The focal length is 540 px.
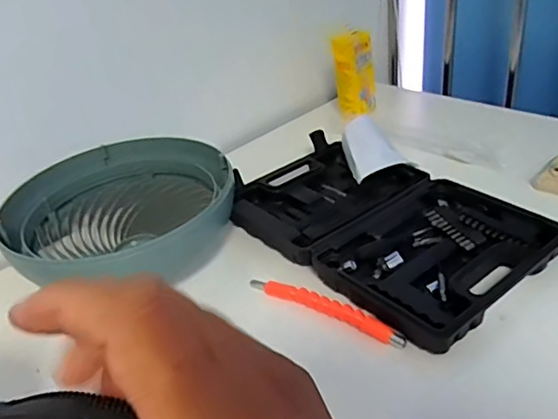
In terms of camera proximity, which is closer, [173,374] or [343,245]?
[173,374]

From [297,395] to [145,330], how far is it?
51 mm

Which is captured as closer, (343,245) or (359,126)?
(343,245)

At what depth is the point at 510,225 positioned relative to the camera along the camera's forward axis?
0.56m

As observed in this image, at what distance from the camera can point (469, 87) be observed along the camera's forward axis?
1.13m

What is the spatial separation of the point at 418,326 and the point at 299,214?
0.744 feet

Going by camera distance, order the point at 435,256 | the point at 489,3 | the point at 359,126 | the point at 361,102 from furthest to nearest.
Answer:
the point at 489,3 > the point at 361,102 > the point at 359,126 > the point at 435,256

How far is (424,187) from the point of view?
2.062 ft

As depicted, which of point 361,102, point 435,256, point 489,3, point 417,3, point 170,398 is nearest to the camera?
point 170,398

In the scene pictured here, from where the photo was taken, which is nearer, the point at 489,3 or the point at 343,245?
the point at 343,245

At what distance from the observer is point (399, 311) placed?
0.47m

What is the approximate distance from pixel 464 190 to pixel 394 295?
0.657ft

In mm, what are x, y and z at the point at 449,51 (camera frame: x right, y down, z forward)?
(318, -294, 1011)

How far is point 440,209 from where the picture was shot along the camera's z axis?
0.60 m

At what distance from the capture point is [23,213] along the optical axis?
60.9 cm

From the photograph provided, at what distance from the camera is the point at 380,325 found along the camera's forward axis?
482 millimetres

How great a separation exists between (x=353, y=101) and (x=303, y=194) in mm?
281

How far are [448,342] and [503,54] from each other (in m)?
0.73

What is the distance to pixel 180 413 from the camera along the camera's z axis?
4.86 inches

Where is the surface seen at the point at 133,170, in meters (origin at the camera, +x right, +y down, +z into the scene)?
(-0.190, -0.051, 0.713)

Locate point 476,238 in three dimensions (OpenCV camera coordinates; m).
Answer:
(0.200, 0.029, 0.549)

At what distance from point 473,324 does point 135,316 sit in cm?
40.1

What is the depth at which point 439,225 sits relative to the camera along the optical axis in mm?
582
